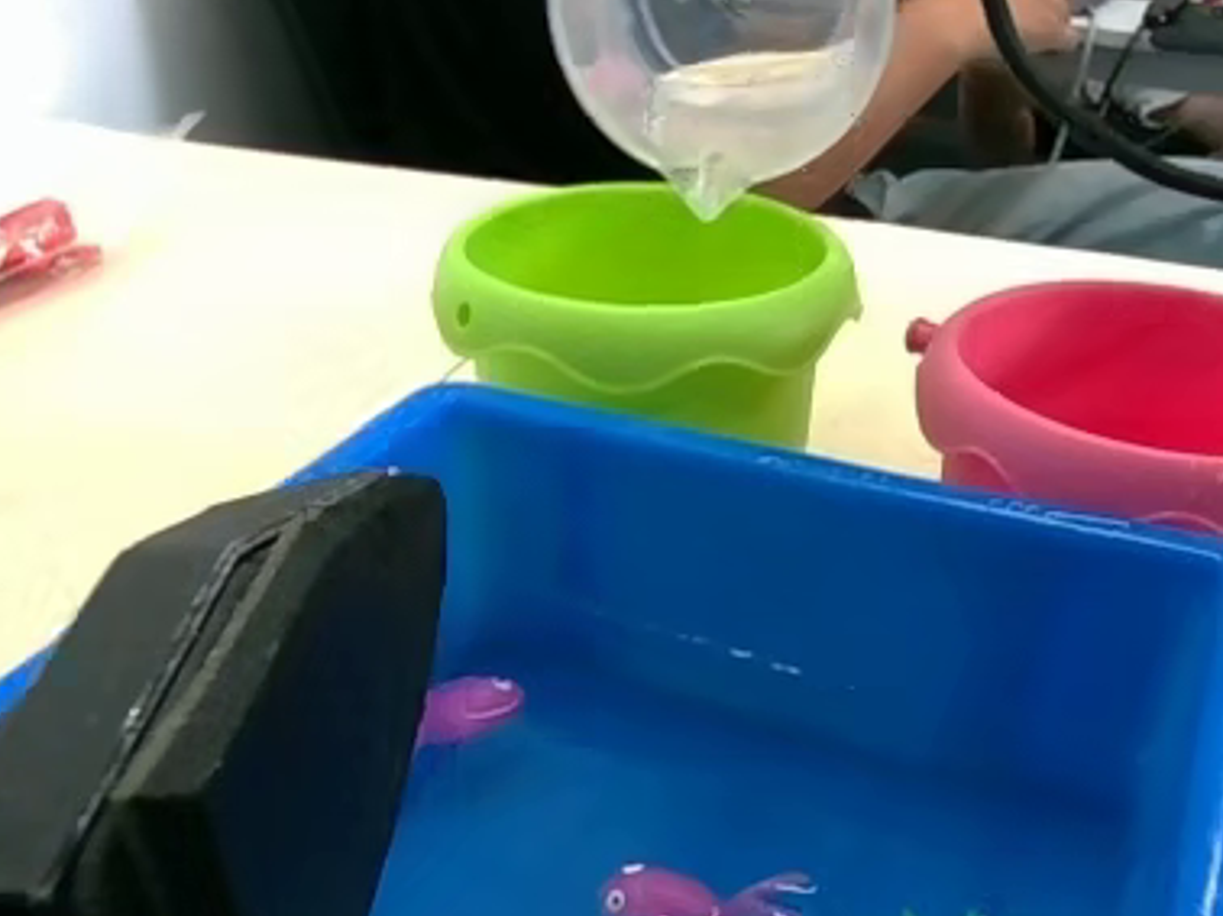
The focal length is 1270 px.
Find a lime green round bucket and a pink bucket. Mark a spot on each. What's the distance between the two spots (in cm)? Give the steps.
Lime green round bucket: at (554, 309), depth ~ 31.0 cm
Pink bucket: at (1172, 406), depth ~ 34.8 cm
Gap across the image ~ 16.3 cm
Depth gap = 34.8 - 31.0 = 3.8 cm
Total distance = sqrt(gap across the image**2 + depth gap**2) = sqrt(16.3**2 + 3.8**2) = 16.7 cm
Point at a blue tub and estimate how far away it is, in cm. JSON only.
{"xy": [936, 697], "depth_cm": 27.5}
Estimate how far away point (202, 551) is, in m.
0.071
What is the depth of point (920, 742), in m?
0.282
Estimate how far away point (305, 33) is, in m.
0.891
